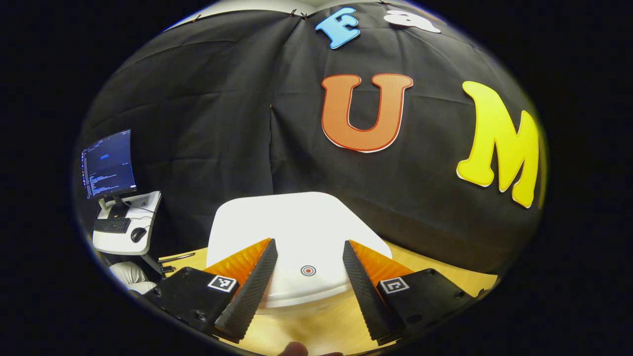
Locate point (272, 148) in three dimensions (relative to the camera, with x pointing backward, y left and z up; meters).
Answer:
(-0.689, 0.199, 0.174)

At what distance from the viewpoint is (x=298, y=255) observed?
0.466 ft

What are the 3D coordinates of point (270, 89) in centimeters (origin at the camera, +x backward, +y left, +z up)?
(-58.1, 20.6, 47.1)

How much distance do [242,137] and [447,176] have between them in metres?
0.747

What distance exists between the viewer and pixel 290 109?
574mm

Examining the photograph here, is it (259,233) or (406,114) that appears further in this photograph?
(406,114)

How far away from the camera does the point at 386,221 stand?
432 mm

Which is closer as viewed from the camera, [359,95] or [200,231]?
[359,95]

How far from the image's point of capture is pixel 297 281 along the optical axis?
0.380 feet

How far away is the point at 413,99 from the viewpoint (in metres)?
0.289

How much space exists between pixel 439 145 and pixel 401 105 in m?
0.148

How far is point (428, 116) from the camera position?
27.8 centimetres

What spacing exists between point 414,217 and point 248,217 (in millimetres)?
401

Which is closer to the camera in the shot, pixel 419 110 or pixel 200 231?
pixel 419 110

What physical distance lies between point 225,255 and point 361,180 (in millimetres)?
407

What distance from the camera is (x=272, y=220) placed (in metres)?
0.186

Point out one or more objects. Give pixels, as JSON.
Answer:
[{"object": "small white side table", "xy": [129, 235]}, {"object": "lit monitor", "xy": [108, 164]}, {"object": "wooden worktop", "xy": [317, 329]}]

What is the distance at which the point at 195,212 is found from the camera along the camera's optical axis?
2.131 feet
